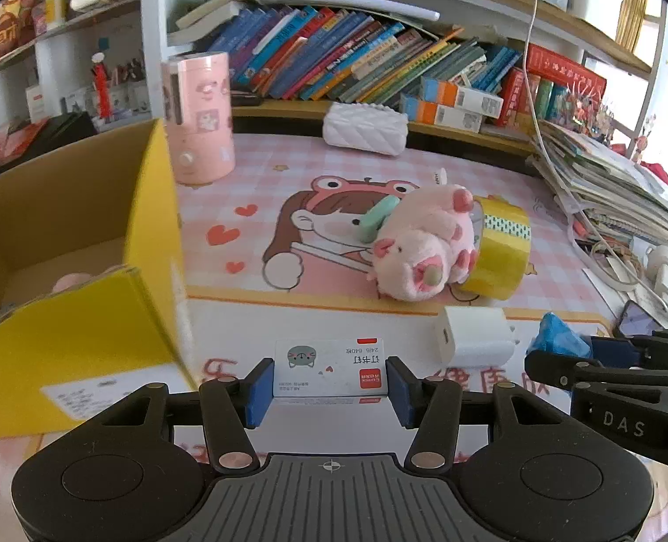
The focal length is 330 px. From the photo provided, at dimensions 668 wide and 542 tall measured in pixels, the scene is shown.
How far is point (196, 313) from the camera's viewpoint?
235 mm

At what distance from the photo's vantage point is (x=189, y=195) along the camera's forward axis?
1.178 feet

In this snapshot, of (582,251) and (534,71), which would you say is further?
(534,71)

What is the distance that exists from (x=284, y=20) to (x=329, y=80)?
5.68 inches

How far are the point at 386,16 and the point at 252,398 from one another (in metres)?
0.592

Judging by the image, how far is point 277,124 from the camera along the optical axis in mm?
528

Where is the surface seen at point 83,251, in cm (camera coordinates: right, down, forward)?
(-26.6, -2.4, 27.4)

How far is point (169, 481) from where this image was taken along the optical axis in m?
0.048

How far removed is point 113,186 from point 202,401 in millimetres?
272

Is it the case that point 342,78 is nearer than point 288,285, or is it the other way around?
point 288,285

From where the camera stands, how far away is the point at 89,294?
101 mm

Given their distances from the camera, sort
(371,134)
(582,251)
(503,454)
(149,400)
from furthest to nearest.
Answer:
(371,134), (582,251), (149,400), (503,454)

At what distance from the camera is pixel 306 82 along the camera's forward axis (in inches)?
20.75

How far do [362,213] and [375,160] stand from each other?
0.151 metres

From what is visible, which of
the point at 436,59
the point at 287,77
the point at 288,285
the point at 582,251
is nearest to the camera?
the point at 288,285

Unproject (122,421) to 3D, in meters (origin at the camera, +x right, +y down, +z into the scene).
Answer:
(-0.058, 0.041, 0.069)

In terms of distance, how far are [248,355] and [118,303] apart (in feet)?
0.379

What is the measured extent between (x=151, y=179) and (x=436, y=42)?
0.520 m

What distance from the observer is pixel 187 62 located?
10.71 inches

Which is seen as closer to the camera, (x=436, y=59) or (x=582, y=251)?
(x=582, y=251)

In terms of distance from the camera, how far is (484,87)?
0.499 m

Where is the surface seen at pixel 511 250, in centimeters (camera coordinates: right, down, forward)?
(13.1, -1.6, 21.8)

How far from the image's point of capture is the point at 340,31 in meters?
0.461
